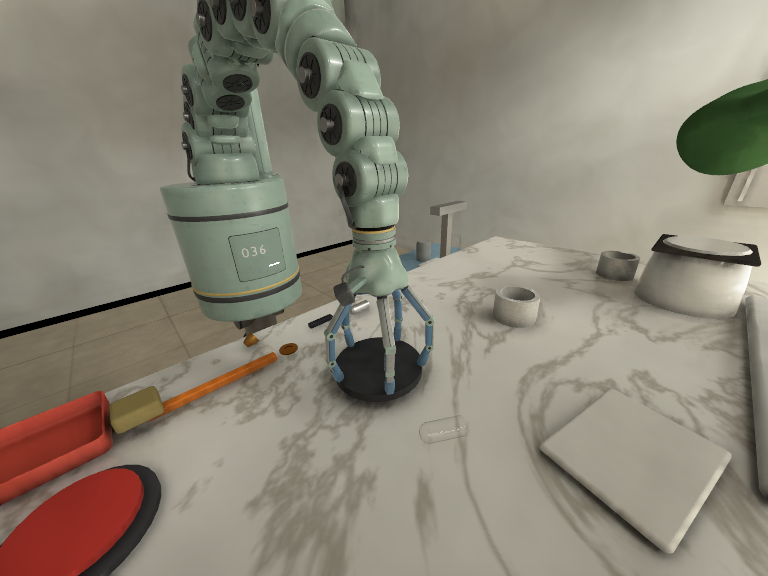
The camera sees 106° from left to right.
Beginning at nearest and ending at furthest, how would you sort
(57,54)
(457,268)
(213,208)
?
(213,208), (457,268), (57,54)

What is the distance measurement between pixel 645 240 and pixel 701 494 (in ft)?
8.456

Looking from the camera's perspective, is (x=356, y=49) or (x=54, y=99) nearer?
(x=356, y=49)

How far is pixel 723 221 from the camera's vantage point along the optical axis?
1.890 m

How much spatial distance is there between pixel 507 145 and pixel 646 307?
8.223 feet

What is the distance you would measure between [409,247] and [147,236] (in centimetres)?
294.9

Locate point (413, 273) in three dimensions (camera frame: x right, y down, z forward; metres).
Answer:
(0.094, -0.046, 0.925)

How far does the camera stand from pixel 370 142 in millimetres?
326

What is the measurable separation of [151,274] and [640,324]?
3.819m

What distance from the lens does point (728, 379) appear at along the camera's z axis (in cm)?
46.4

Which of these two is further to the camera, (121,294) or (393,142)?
(121,294)

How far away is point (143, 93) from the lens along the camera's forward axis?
261.2 centimetres

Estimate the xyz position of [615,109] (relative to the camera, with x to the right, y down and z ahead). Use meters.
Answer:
(1.671, -1.288, 2.099)

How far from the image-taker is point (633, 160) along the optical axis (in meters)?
2.113

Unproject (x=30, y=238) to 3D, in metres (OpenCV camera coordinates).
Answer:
(-2.919, -0.409, 2.402)

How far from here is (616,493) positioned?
0.307 meters

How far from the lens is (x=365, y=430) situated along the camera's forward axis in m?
0.403

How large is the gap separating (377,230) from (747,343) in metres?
0.731

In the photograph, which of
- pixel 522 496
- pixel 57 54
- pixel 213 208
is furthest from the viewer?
pixel 57 54

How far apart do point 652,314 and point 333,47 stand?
0.801 m

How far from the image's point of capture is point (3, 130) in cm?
216.8

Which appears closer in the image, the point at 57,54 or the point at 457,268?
the point at 457,268

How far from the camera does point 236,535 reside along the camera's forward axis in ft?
0.970
